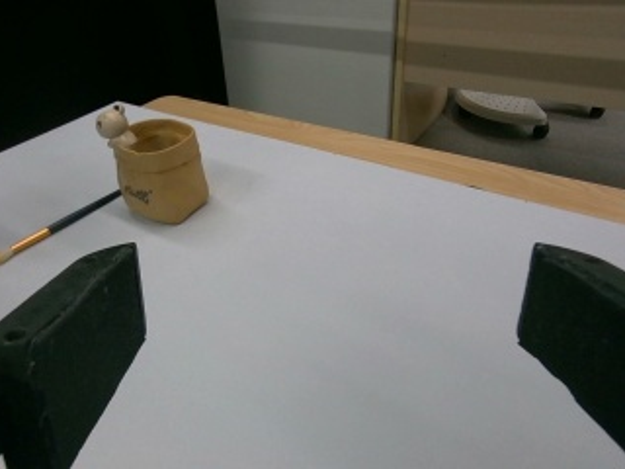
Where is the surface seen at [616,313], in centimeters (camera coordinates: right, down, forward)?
(5.1, 1.3, 7.3)

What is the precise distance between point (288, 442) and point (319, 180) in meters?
0.273

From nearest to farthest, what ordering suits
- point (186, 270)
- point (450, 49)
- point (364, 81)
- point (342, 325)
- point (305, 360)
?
point (305, 360)
point (342, 325)
point (186, 270)
point (450, 49)
point (364, 81)

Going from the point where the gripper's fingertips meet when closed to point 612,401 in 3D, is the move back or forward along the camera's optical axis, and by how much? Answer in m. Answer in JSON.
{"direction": "back", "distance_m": 0.038}

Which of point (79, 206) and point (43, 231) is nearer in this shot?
point (43, 231)

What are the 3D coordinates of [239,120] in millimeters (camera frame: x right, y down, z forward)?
(-110, -170, 628)

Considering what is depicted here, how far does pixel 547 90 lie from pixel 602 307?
4.792ft

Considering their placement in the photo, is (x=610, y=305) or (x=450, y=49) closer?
(x=610, y=305)

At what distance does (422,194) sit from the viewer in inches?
16.22

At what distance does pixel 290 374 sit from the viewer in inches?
10.30

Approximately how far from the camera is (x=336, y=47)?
1.477 metres

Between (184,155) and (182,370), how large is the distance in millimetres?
187

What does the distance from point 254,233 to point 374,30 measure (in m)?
1.252

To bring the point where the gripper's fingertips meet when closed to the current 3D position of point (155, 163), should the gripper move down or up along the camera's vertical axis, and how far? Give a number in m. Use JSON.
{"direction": "up", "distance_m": 0.067}

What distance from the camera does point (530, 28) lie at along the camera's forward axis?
1239 mm

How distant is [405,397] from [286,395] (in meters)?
0.069

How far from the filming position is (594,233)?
0.353 m

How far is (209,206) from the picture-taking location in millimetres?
416

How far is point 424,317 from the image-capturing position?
292 mm

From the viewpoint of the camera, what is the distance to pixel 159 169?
1.173 ft

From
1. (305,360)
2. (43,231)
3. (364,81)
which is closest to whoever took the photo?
(305,360)

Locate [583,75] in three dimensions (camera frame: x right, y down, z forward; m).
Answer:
(0.766, -0.452, 1.232)

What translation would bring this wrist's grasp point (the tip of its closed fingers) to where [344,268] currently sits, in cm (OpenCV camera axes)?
(2.1, 2.0, 22.2)

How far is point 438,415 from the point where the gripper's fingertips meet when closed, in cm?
16.9

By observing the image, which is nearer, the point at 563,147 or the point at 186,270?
the point at 186,270

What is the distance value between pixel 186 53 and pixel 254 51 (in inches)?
10.74

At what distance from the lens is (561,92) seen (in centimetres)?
128.6
